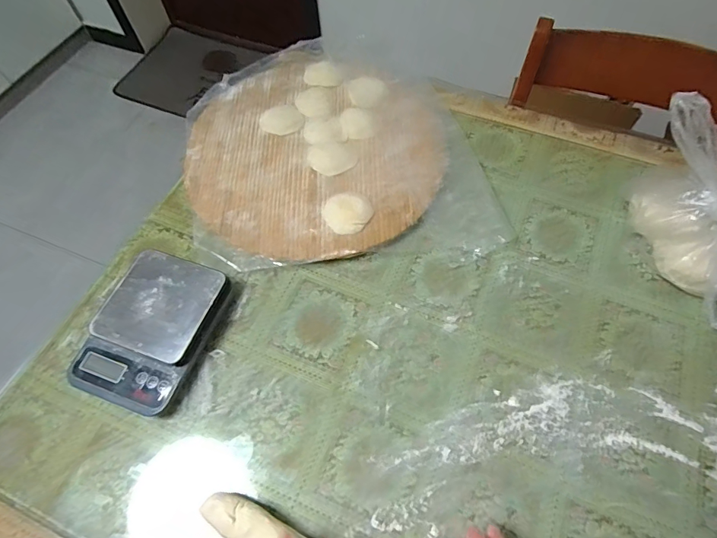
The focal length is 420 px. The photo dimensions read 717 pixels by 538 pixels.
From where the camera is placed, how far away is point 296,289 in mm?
573

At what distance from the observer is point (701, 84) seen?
64.5 centimetres

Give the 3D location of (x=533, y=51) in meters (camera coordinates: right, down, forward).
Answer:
(0.288, -0.358, 0.684)

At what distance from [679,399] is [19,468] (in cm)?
74.2

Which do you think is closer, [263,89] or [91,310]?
[91,310]

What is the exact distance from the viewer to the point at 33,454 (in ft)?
1.59

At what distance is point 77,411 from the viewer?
51.0cm

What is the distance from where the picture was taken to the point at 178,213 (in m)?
0.64

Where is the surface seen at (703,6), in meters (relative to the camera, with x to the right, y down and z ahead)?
(1.059, -0.805, 1.253)

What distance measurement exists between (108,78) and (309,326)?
186.2cm

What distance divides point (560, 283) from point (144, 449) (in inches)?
21.43

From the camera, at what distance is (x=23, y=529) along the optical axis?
456 mm

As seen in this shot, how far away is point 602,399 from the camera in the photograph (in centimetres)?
48.0

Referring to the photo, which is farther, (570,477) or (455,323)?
(455,323)

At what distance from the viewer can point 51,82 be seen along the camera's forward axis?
5.838 ft

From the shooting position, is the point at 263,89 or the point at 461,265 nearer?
the point at 461,265

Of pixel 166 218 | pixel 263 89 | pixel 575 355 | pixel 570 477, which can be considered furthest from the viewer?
pixel 263 89

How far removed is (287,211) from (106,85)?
169.6 cm

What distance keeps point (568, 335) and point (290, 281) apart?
36.6 cm

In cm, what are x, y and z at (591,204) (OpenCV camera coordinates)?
(34.5, -9.6, 61.3)

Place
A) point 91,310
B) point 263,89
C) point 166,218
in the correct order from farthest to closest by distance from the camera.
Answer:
point 263,89 > point 166,218 > point 91,310

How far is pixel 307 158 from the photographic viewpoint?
2.121 ft

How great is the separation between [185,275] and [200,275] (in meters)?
0.02
